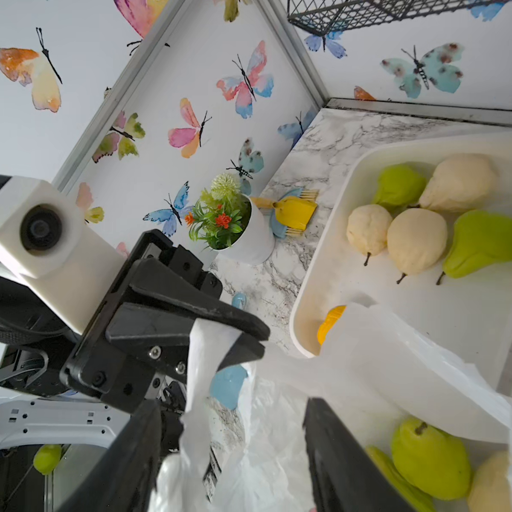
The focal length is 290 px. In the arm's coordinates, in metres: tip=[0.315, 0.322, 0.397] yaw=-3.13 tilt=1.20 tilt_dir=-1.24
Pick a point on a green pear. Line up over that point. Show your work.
Green pear: at (431, 457)
Where the gripper would land: (415, 459)
Gap right in the picture ≈ 0.013 m
Gap up in the picture ≈ 0.001 m
Picture right, in the arm's axes = (cos(yaw), sin(yaw)) = (cos(-3.13), sin(-3.13)) = (-1.000, -0.012)
Picture up, in the arm's axes = (-sin(yaw), cos(yaw)) = (0.012, -1.000)
Move = gap right * picture right + gap up * picture up = 0.013 * (-1.000, -0.012) + 0.001 * (0.012, -1.000) = (-0.013, -0.001) m
Target = tip + move = (0.315, 0.322) + (-0.013, -0.001) = (0.302, 0.321) m
Distance to move = sqrt((-0.013)^2 + (-0.001)^2) = 0.013 m
Lined up before the move (within 0.02 m)? 0.013 < 0.02, so yes
